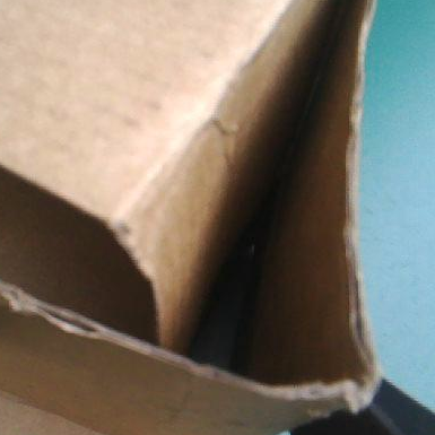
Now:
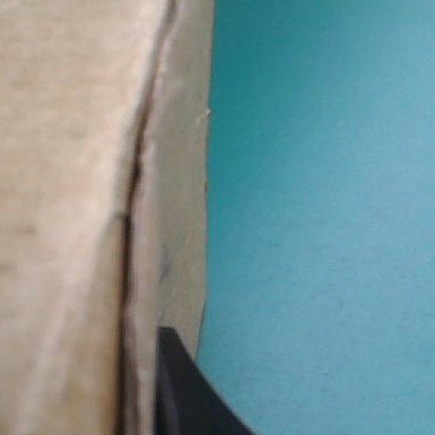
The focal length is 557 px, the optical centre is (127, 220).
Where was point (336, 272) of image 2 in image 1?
[414, 250]
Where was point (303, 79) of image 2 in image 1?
out of view
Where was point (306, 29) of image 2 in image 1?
out of view
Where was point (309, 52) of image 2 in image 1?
out of view
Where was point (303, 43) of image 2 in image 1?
out of view
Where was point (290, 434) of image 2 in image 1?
hidden
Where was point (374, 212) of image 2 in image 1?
out of view
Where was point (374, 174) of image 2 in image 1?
out of view
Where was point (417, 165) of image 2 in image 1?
out of view
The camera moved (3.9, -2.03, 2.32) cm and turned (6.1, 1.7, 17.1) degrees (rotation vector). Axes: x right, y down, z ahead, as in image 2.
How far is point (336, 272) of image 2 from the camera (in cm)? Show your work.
Same point in image 1: (414, 250)
Lens distortion: small
With the camera's turn undone = (414, 250) rotated by (-6.1, -1.7, -17.1) degrees = (399, 225)
Parallax in x = 399 - 336 = 63 px
Pixels from centre = 399 - 127 = 272 px
Depth = (focal length · move right - pixels from centre · move ahead) / parallax = (557 · 3.9 - 272 · 2.32) / 63 = (2172.3 - 631.04) / 63 = 1541.26 / 63 = 24.5 cm
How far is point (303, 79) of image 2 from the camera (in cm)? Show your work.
Same point in image 1: out of view, so can't triangulate
Depth by eye ≈ 30.2 cm
